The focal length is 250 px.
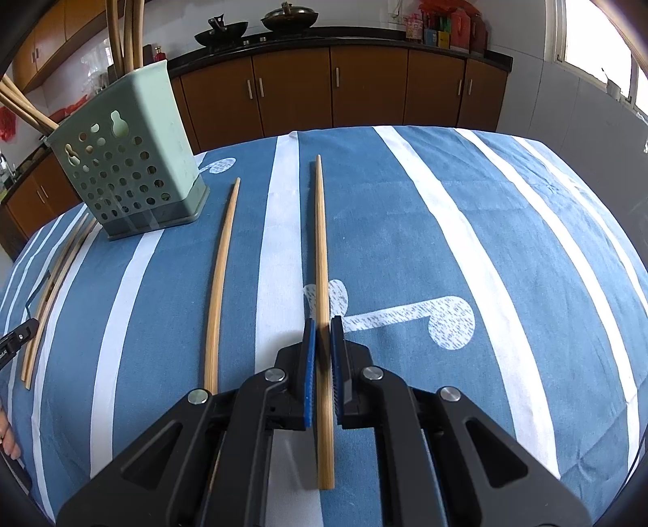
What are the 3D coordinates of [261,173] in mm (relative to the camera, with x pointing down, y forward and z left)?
(-93, 241, 64)

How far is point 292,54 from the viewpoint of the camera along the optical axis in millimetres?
874

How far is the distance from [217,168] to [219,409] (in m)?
0.272

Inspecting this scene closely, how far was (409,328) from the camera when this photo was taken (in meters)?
0.128

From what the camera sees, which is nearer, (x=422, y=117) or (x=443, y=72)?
(x=443, y=72)

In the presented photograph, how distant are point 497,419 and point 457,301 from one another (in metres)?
0.075

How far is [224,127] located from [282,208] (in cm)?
125.1

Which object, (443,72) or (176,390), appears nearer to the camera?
(176,390)

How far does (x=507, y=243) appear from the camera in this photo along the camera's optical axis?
159 millimetres

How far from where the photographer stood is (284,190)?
21.6 centimetres

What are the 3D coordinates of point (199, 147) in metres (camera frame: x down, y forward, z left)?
(-0.650, 1.174, 0.702)

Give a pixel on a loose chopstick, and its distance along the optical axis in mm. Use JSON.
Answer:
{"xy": [221, 268], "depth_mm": 158}

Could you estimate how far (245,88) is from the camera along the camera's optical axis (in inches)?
38.46

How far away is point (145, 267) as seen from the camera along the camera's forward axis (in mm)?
171

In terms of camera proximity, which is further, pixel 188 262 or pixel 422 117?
pixel 422 117

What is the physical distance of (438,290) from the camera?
14.1 centimetres

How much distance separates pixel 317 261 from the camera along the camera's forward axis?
0.157 metres

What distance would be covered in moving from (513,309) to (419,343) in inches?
2.81
